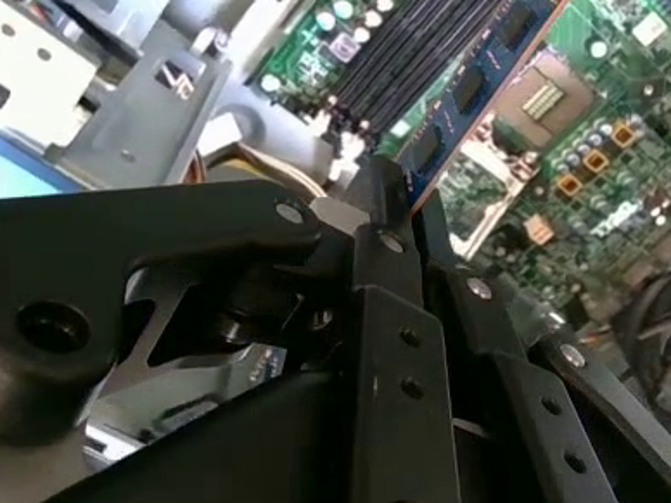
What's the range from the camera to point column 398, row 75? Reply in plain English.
The distance from the camera to point column 398, row 75 is 32.7 centimetres.
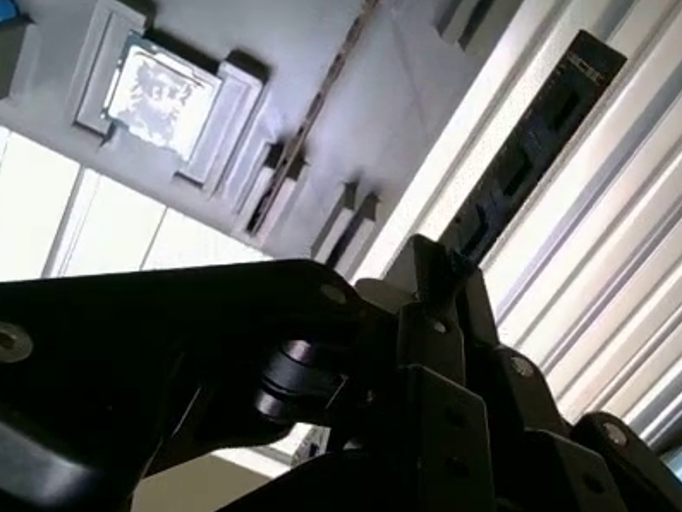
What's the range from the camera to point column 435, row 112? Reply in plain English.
The distance from the camera to point column 435, row 112 is 28.4 centimetres.
